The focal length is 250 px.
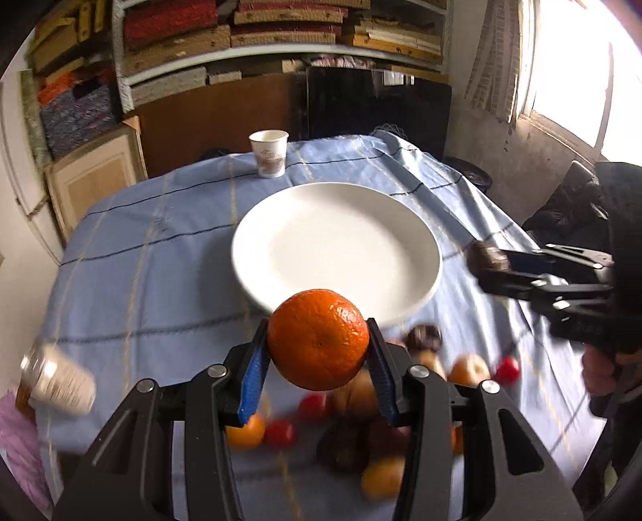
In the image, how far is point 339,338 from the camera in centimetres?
9.3

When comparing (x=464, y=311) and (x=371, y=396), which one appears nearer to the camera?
(x=371, y=396)

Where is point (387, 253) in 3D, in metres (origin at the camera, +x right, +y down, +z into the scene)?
(0.094, -0.015, 0.323)

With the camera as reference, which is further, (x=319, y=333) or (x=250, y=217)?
(x=250, y=217)

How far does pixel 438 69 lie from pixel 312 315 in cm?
187.7

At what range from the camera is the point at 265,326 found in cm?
11.1

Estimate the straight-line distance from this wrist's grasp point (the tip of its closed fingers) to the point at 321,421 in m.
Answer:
0.104

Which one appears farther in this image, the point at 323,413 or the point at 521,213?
the point at 521,213

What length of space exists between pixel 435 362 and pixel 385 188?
0.351 m

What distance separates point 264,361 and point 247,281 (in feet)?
0.520

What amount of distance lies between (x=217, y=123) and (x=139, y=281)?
1.057 metres

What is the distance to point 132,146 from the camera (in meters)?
0.835

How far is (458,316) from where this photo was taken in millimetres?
261

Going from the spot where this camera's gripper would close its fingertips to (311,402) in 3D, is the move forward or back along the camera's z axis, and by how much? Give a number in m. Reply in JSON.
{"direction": "forward", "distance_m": 0.046}

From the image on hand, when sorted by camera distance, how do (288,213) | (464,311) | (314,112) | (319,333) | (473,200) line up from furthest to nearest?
(314,112), (473,200), (288,213), (464,311), (319,333)

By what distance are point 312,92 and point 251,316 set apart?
1.157 meters

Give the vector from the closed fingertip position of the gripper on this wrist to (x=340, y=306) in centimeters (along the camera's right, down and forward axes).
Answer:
(1.0, -1.7, -2.9)

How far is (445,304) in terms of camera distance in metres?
0.273

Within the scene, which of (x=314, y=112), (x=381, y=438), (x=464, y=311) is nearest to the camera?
(x=381, y=438)

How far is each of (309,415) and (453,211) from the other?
416mm

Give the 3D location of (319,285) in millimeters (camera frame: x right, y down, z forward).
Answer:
(3, 24, 282)

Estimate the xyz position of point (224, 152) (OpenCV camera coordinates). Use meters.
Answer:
(-0.481, -0.580, 1.123)

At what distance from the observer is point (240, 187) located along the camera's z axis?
0.442m

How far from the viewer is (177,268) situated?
29.9 cm

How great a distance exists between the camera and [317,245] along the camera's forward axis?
0.328 meters

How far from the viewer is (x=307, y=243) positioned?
0.329 metres

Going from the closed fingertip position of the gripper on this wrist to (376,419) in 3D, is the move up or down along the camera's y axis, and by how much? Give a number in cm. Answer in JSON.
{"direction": "down", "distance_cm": 8.2}
